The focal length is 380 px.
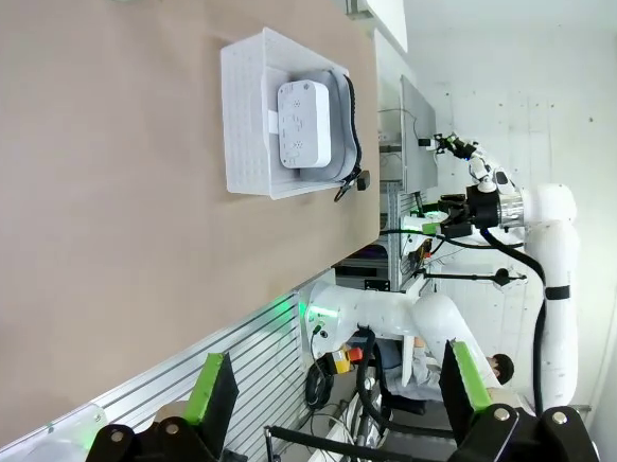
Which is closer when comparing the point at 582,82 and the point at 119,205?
the point at 119,205

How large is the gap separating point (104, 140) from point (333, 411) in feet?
3.474

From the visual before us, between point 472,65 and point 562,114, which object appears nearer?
point 562,114

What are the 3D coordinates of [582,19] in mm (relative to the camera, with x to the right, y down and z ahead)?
(2358, -1845, 2345)

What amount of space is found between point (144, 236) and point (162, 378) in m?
0.309

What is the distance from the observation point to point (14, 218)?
24.6cm

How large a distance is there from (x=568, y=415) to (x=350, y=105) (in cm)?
59.2

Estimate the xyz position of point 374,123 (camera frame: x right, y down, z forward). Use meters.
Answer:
(0.186, -0.303, 1.044)

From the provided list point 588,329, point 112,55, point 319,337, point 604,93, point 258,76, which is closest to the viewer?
point 112,55

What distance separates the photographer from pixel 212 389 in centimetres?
11.4

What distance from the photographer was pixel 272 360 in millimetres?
879

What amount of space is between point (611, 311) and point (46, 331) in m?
3.925

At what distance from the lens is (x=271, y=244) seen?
601 millimetres

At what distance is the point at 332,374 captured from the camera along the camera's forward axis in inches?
43.17

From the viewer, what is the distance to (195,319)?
17.65 inches

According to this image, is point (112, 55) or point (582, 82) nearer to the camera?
point (112, 55)

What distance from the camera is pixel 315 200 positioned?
0.728 m

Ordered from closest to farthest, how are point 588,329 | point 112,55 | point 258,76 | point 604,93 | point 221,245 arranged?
point 112,55
point 258,76
point 221,245
point 604,93
point 588,329

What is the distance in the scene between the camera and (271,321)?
86.5 centimetres

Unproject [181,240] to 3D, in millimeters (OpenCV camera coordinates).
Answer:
(-146, 10, 426)

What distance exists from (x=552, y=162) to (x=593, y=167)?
0.389m

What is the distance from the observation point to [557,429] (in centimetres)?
7.6

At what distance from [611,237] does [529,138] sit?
116.9 centimetres
